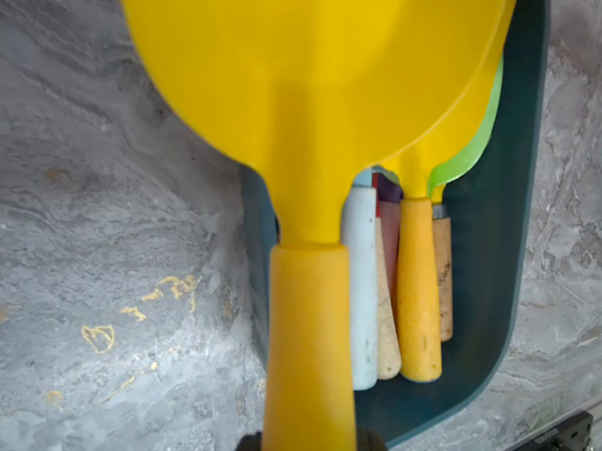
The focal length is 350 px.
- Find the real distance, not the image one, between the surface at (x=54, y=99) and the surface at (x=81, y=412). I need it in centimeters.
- Around 13.9 cm
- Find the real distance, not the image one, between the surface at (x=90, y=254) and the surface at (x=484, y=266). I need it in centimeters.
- Around 22.3 cm
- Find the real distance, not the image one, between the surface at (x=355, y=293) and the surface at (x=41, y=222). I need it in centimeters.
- Around 14.5 cm
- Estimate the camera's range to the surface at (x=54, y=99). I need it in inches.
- Around 5.9 in
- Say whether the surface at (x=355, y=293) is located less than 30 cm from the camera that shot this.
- Yes
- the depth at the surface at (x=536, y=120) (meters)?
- Around 0.187 m
